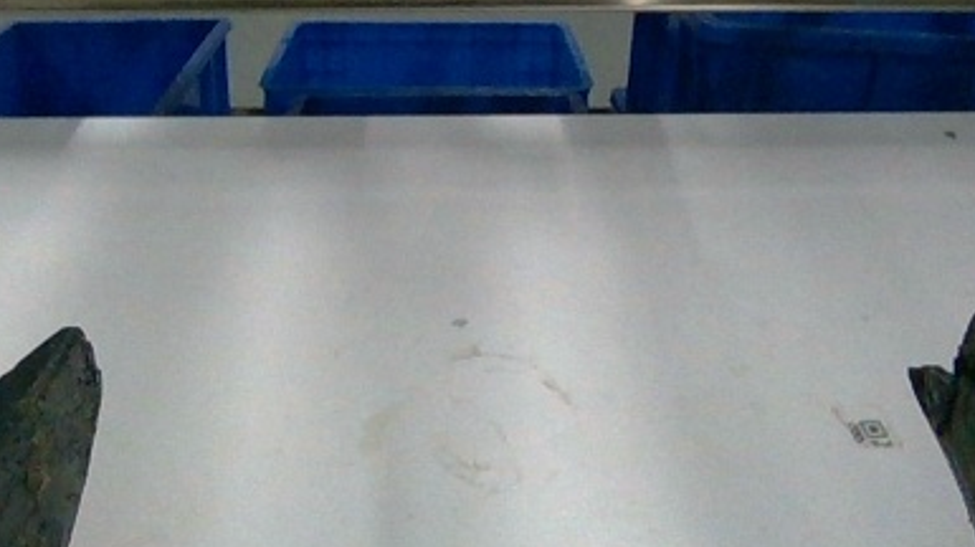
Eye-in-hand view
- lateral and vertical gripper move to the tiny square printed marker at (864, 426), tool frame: right by 5.8 inches, down by 8.3 inches
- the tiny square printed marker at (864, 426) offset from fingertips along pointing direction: 7.5 inches
